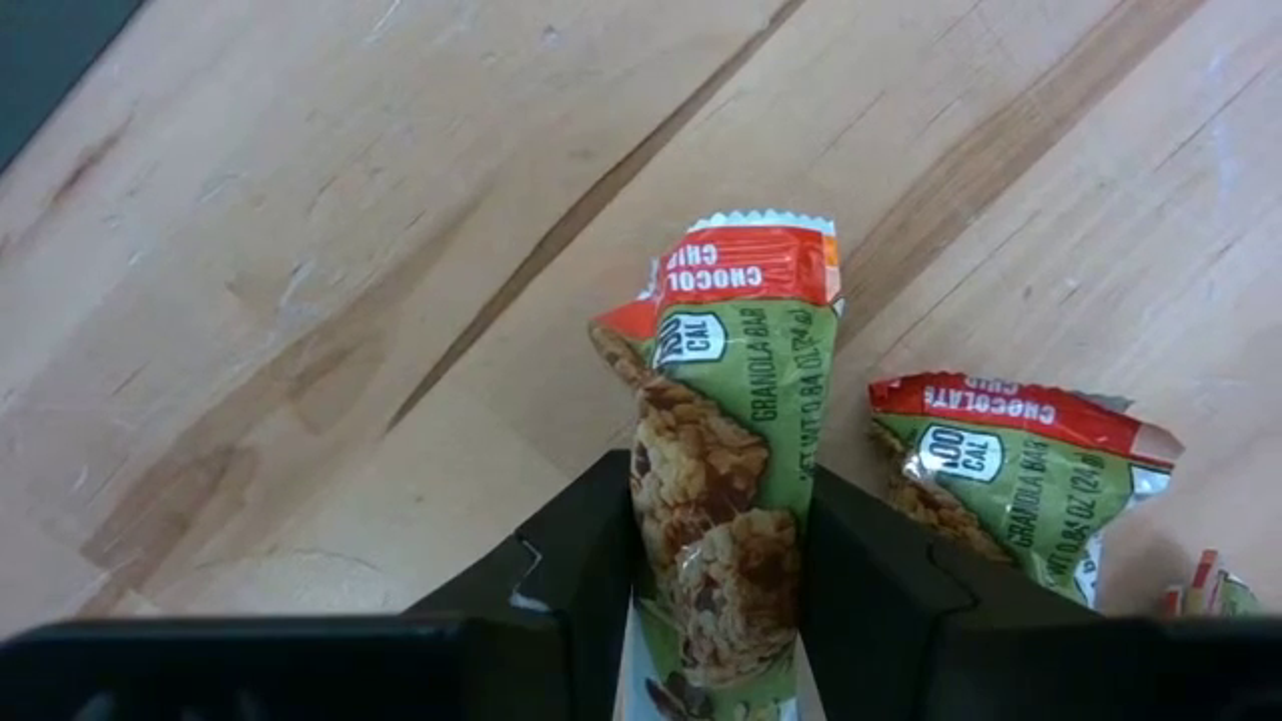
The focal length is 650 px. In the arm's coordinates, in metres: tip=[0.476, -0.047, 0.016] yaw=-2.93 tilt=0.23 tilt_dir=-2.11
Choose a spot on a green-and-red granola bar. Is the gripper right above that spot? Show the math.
Green-and-red granola bar: pixel (724, 481)
Going straight down, the gripper lands at: (706, 479)
Offset right in the picture ≈ -0.004 m
Offset up in the picture ≈ 0.010 m
Picture right, in the arm's axes = (cos(yaw), sin(yaw)) = (cos(-2.93), sin(-2.93)) = (-0.978, -0.210)
Picture up, in the arm's axes = (-sin(yaw), cos(yaw)) = (0.210, -0.978)
Move = offset right * picture right + offset up * picture up = -0.004 * (-0.978, -0.210) + 0.010 * (0.210, -0.978) = (0.006, -0.009) m
New position = tip + move = (0.476, -0.047) + (0.006, -0.009) = (0.482, -0.056) m
Distance to move = sqrt(0.006^2 + (-0.009)^2) = 0.011 m
Lined up (within 0.02 m)? 0.011 < 0.02, so yes
